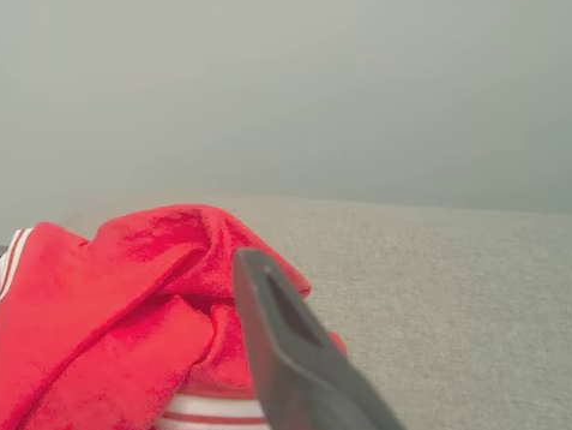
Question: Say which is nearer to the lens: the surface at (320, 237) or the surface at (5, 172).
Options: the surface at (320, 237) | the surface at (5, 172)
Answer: the surface at (320, 237)

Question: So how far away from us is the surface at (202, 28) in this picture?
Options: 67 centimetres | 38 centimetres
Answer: 67 centimetres

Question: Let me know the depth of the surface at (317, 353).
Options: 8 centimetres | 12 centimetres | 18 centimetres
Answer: 8 centimetres

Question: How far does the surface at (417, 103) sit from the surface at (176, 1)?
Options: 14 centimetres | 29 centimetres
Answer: 29 centimetres

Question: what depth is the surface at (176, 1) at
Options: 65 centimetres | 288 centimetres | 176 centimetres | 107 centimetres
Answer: 65 centimetres

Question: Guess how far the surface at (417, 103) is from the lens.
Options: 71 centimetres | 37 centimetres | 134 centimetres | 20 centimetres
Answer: 71 centimetres

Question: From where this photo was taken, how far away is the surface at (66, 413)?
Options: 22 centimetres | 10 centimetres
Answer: 22 centimetres

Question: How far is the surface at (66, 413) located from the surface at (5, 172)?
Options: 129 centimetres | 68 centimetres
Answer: 68 centimetres

